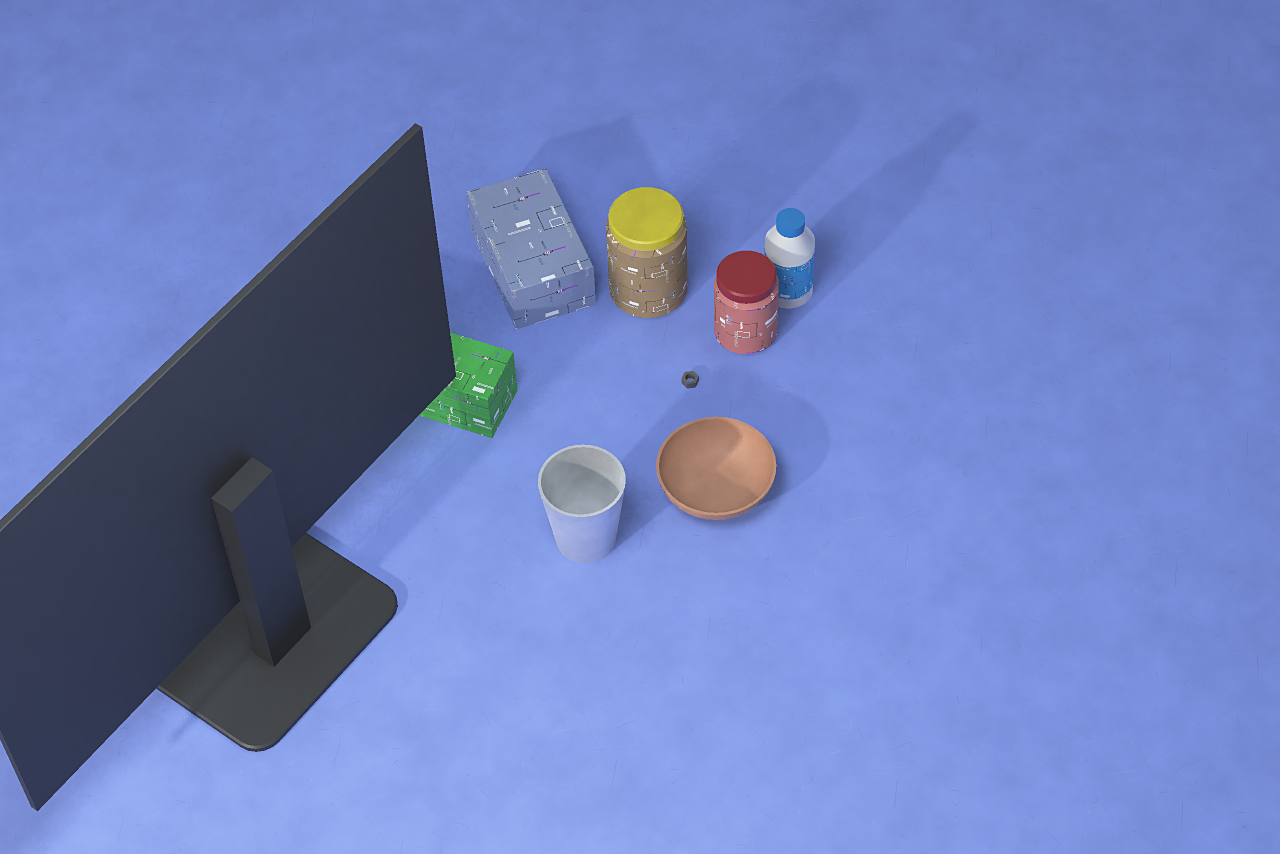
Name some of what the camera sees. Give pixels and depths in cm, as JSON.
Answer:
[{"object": "bottle", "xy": [792, 257], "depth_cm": 270.8}, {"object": "jar", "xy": [746, 302], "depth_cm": 266.7}]

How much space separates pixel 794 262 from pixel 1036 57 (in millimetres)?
471

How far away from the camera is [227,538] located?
235.4cm

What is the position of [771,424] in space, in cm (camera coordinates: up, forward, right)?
(0.3, 268.6, 13.6)

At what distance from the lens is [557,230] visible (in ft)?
9.059

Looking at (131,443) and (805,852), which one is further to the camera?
(805,852)

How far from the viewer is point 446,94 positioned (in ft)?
9.742

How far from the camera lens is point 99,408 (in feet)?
8.923

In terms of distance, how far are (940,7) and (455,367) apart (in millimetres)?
786

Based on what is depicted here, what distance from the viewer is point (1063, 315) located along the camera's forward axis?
2.761 metres

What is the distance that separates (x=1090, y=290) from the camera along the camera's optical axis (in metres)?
2.779

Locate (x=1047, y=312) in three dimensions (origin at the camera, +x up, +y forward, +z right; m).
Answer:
(0.122, 2.763, 0.434)

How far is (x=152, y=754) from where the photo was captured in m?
2.478

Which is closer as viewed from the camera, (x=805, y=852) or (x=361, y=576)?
(x=805, y=852)

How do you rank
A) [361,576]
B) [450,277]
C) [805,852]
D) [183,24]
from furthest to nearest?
[183,24] → [450,277] → [361,576] → [805,852]

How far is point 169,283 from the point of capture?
9.239ft

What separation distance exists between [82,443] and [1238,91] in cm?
146.0

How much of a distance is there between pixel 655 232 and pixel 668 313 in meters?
0.127
